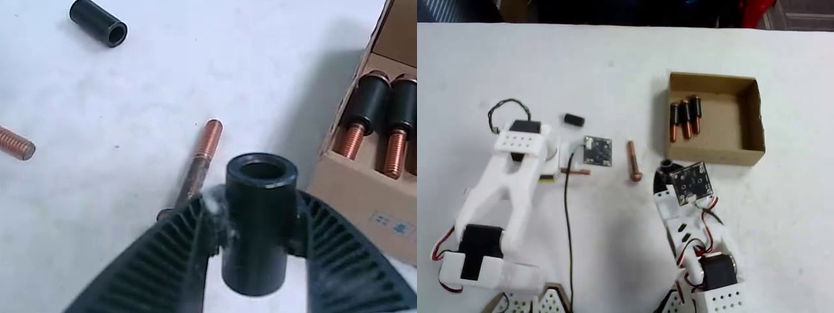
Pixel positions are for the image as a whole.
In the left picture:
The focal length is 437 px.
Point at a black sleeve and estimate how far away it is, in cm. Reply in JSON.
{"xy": [261, 235], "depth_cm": 12.1}
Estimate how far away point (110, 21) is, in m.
0.26
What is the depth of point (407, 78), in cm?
25.4
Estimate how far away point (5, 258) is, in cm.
18.8
